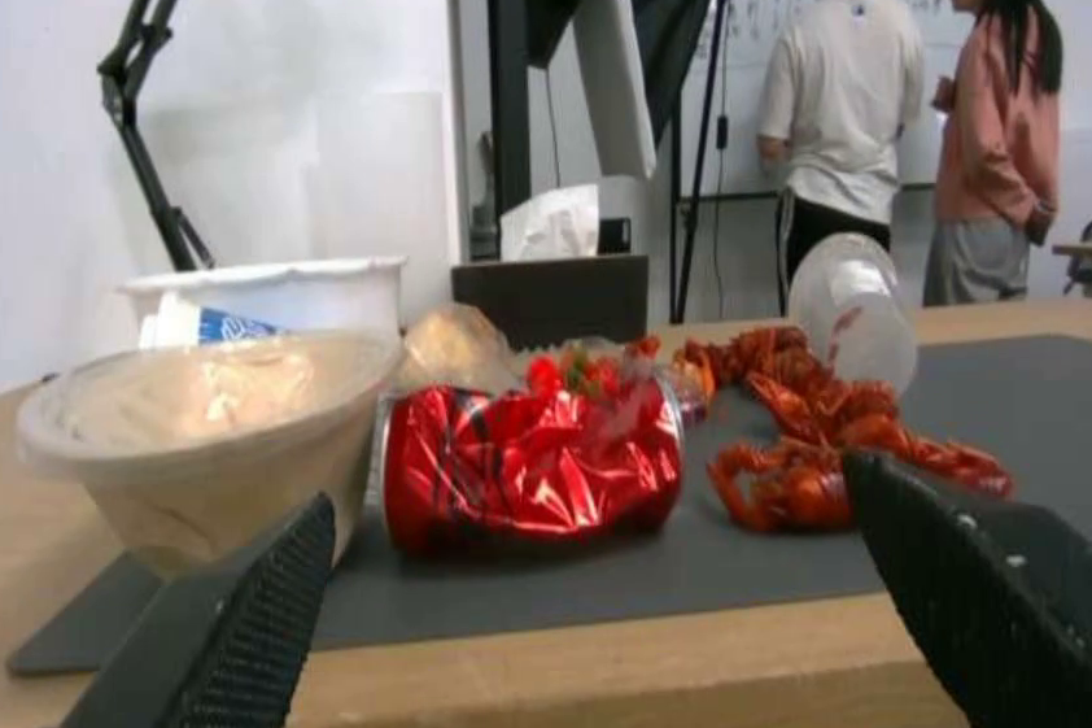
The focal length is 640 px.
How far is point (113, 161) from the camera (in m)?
0.750
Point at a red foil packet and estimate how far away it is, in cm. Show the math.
Pixel: (481, 469)
Edge pixels: (381, 475), (681, 450)
Size in the image = sqrt((681 - 381)^2 + (475 - 450)^2) = 301 px
Actual size: about 12.6 cm
Distance = focal length * actual size / size in the image = 640 * 12.6 / 301 = 26.8 cm
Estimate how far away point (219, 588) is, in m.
0.089
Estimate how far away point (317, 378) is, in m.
0.349
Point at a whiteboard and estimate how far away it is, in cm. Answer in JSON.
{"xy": [759, 25], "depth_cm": 240.3}
